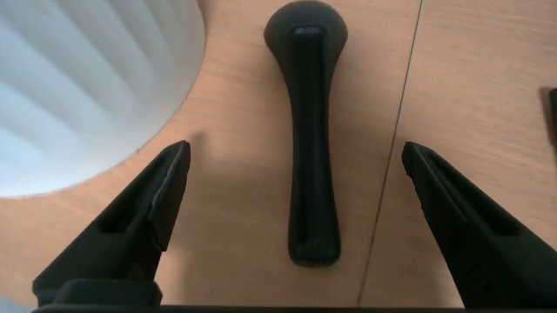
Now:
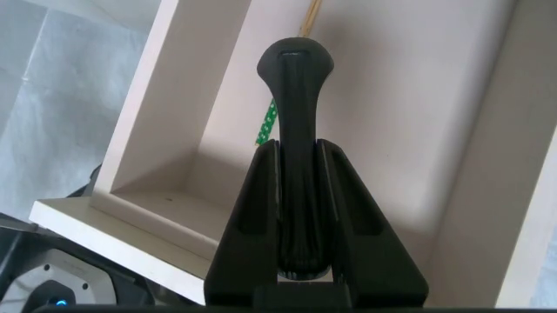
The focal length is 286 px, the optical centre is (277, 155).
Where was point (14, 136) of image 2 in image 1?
out of view
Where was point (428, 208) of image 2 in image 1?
out of view
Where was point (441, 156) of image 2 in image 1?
out of view
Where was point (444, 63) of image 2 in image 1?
out of view
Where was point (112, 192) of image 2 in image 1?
out of view
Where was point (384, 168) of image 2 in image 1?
out of view
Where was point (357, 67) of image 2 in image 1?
out of view
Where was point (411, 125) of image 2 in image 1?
out of view
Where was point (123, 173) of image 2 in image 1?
out of view
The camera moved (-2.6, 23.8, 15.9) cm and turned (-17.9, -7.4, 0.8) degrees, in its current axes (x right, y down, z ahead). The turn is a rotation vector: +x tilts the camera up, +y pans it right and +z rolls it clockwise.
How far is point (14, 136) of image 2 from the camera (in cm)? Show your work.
In image 1: out of view, so can't triangulate
Depth by eye: about 93.4 cm
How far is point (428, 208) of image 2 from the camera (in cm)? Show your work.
In image 1: out of view, so can't triangulate
Depth by eye: about 33.7 cm
